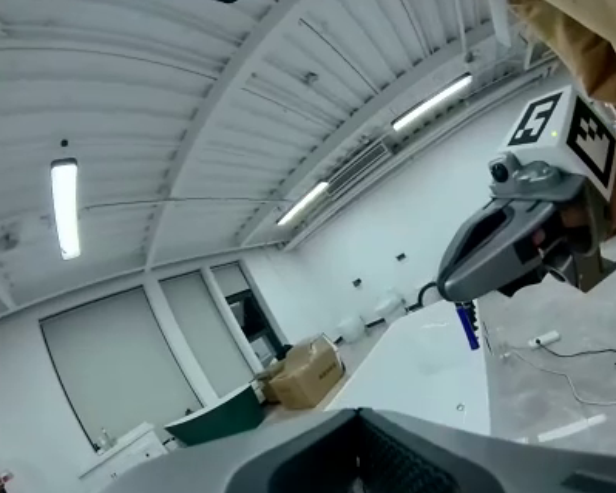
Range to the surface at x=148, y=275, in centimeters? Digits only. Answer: 336
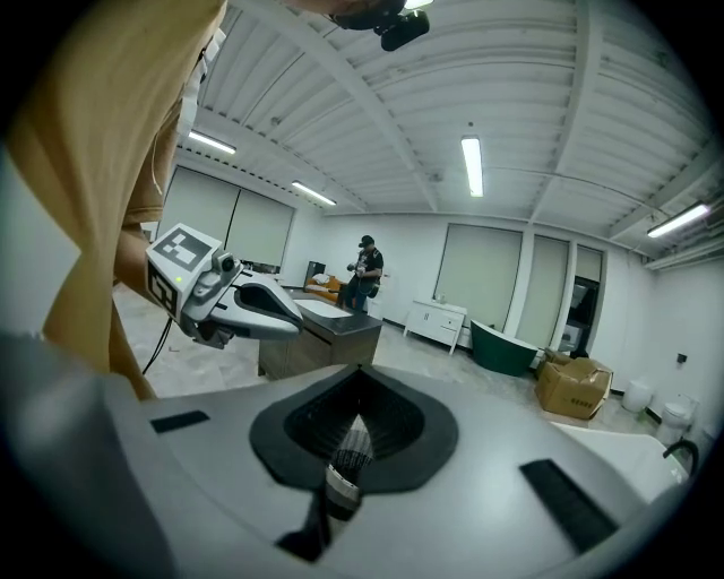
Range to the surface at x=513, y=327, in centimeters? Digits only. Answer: 250
